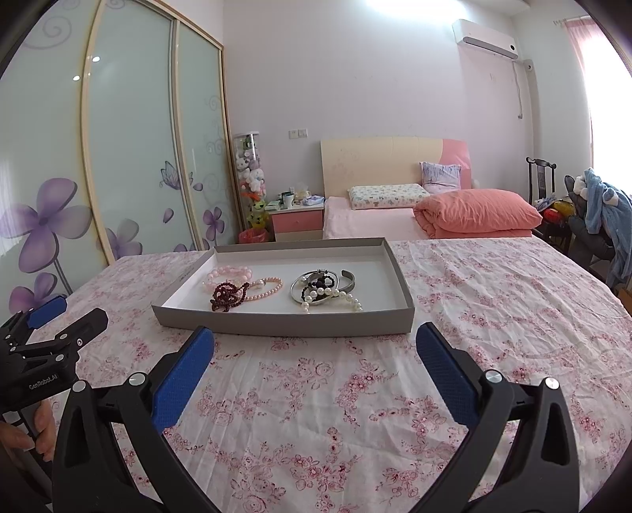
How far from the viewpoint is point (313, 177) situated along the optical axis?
2226 millimetres

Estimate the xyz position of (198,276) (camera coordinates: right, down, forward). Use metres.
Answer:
(-0.202, 0.035, 0.389)

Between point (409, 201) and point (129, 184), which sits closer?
point (129, 184)

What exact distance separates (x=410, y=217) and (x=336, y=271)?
1350 millimetres

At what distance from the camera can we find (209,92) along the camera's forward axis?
1.628m

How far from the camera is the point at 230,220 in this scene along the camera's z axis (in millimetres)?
2188

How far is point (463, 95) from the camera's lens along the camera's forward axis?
172.7cm

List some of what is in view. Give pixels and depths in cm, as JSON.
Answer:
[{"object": "grey tray", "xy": [284, 326], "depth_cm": 24.7}, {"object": "floral bed", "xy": [494, 308], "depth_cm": 24.5}]

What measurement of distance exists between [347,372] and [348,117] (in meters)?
2.265

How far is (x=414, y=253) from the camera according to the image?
418 mm

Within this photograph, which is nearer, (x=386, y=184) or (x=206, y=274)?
(x=206, y=274)

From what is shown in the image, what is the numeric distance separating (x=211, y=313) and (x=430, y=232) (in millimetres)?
1275

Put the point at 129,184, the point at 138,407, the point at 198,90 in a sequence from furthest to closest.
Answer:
the point at 198,90
the point at 129,184
the point at 138,407

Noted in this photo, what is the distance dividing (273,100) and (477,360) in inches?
95.33

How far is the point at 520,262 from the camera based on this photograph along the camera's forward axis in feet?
1.100

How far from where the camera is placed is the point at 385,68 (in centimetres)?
173.1

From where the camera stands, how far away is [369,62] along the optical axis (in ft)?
5.639

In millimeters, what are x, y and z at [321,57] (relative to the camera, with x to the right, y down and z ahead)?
(60, -1877, 1729)
